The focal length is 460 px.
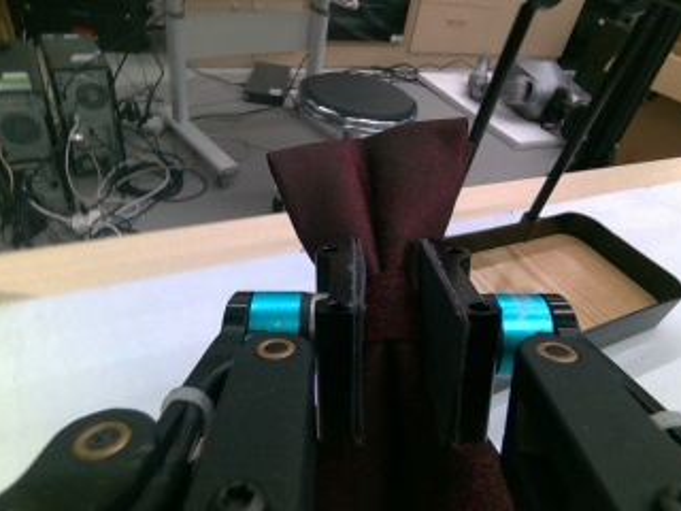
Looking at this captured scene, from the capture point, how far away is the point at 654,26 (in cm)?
119.1

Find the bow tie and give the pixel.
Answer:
(384, 182)

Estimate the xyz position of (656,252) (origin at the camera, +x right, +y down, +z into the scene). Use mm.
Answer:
(272, -3, 392)

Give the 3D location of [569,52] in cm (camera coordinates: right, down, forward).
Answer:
(165.3, -146.9, 329.9)

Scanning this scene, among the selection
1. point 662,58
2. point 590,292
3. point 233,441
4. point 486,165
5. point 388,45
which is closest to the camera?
point 233,441

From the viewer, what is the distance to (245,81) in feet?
7.523

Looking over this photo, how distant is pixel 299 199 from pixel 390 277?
31mm

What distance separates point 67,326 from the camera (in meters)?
0.247

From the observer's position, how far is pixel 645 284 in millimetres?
326

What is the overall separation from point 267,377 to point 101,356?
0.210 metres

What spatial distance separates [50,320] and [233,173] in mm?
1333

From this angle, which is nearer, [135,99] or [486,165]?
[135,99]

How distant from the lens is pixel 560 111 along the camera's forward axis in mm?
2311

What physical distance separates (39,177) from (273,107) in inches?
44.26

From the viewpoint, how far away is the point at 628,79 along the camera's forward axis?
127.4 centimetres

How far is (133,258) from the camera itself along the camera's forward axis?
1.046 feet

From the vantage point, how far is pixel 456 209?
432mm

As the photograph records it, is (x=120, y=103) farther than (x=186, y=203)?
Yes
